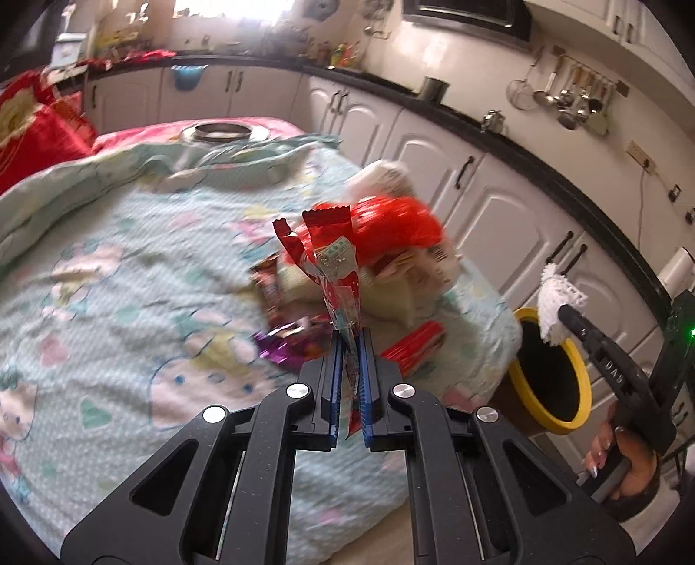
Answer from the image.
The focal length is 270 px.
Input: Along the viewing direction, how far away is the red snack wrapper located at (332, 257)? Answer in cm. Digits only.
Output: 11.2
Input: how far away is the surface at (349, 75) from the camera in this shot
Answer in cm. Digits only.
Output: 107.2
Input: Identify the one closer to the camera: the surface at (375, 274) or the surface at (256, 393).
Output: surface at (256, 393)
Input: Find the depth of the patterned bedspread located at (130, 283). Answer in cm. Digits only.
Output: 18.5
